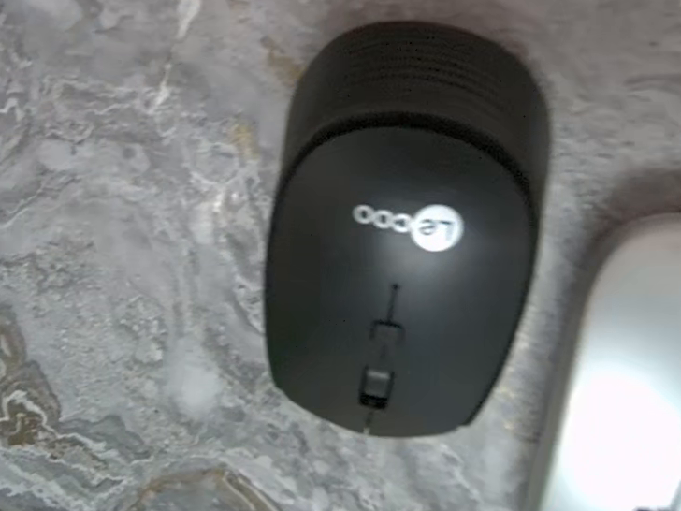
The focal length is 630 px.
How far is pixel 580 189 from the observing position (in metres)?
0.144

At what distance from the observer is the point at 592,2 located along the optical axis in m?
0.124

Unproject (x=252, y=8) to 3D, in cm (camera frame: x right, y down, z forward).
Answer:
(-2.0, -5.2, 13.5)

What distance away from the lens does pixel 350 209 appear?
0.122 meters

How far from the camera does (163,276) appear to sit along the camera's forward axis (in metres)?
0.170

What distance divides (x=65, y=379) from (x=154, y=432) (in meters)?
0.029

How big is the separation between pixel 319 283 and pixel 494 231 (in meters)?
0.037

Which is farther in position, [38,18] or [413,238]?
[38,18]

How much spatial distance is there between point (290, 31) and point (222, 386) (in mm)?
95

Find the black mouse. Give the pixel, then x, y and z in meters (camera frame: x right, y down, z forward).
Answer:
(405, 230), at (0.013, -0.005, 0.122)

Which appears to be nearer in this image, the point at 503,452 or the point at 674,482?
the point at 674,482

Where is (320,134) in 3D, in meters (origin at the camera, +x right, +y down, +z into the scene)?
(-0.004, -0.022, 0.119)

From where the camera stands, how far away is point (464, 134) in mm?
113

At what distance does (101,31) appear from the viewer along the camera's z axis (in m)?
0.142

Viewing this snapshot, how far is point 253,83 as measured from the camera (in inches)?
5.62

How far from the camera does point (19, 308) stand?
0.594ft

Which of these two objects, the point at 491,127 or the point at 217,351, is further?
the point at 217,351

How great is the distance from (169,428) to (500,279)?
4.46 inches
